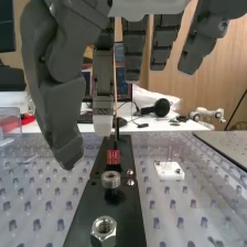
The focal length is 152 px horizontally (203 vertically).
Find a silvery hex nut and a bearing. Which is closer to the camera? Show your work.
Silvery hex nut: at (104, 229), depth ≈ 11.9 cm
Bearing: at (112, 180), depth ≈ 17.6 cm
Comparison: 11.9 < 17.6
Closer to the camera: silvery hex nut
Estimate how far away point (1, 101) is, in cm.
106.3
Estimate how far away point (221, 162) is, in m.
0.274
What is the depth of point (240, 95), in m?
2.709
